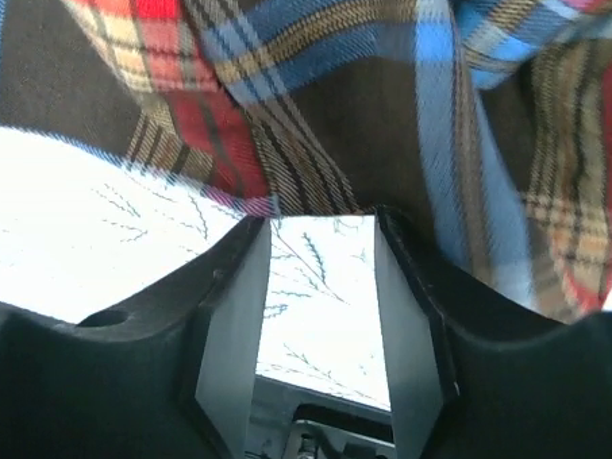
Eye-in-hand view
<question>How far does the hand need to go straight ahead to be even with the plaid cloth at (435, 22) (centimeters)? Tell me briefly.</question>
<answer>The plaid cloth is 0.9 cm ahead.</answer>
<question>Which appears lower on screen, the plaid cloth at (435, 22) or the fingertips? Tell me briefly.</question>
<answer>In the 2D image, the fingertips appear lower than the plaid cloth at (435, 22).</answer>
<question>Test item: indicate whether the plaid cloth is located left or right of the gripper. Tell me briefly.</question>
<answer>It's right for the plaid cloth.</answer>
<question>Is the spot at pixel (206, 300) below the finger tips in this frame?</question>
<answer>Yes.</answer>
